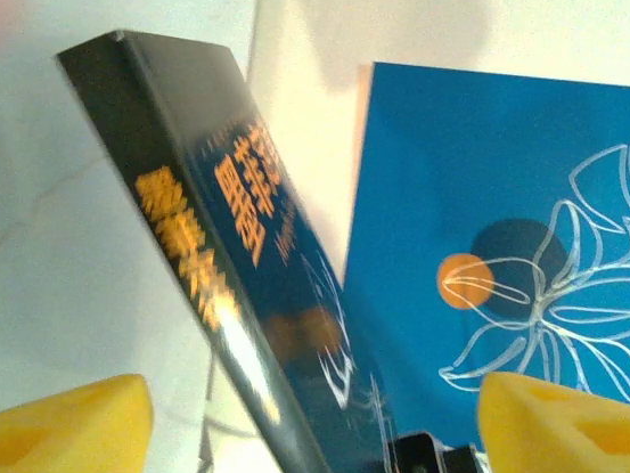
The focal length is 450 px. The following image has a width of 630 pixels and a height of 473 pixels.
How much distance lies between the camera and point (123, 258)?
27.3 cm

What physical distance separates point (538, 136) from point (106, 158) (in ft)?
1.422

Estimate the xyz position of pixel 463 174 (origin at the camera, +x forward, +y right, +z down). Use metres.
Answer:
(0.494, 0.163, -0.068)

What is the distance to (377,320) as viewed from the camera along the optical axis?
516mm

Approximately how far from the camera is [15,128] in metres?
0.177

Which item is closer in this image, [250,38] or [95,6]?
[95,6]

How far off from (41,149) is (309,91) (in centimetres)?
35.5

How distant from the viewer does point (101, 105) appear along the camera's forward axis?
0.092 metres

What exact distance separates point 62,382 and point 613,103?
55.1 centimetres

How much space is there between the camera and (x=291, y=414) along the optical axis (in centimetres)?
11.1

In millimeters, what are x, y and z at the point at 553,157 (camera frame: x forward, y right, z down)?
(482, 256, -85)

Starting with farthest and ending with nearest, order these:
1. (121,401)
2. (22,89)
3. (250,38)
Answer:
(250,38) > (22,89) > (121,401)

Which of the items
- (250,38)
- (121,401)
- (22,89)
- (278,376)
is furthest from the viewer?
(250,38)

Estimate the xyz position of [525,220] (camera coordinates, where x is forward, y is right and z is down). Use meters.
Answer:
(0.489, 0.229, -0.017)

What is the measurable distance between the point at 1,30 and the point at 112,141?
0.384ft

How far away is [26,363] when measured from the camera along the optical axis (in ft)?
0.664

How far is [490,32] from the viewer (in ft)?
1.571

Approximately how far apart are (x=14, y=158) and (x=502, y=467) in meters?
0.198

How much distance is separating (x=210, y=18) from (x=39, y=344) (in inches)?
10.47

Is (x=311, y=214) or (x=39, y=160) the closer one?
(x=39, y=160)

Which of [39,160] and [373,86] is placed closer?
[39,160]

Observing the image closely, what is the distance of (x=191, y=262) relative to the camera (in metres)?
0.099

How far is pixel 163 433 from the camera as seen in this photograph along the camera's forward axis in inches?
14.87
